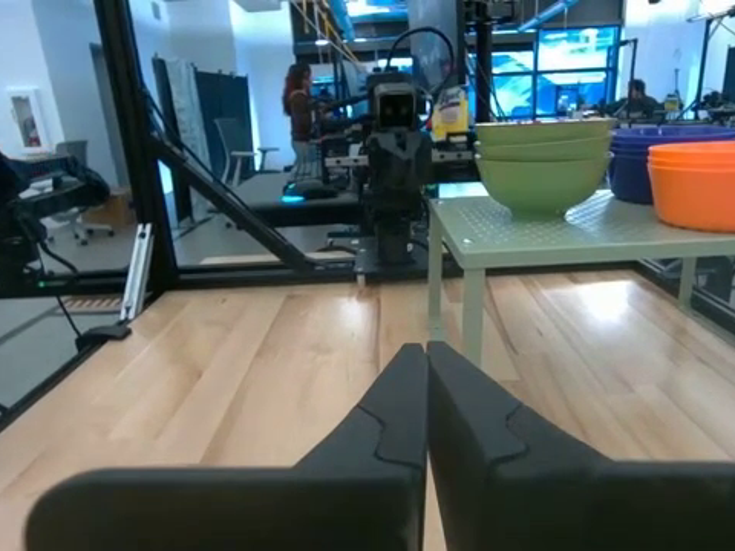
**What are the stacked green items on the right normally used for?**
Holding or serving food

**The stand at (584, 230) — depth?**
Roughly 15.5 inches.

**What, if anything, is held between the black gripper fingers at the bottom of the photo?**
Nothing

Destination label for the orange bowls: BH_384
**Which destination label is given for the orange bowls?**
The orange bowls should go to BH_384.

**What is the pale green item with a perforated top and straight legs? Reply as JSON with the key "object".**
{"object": "small table"}

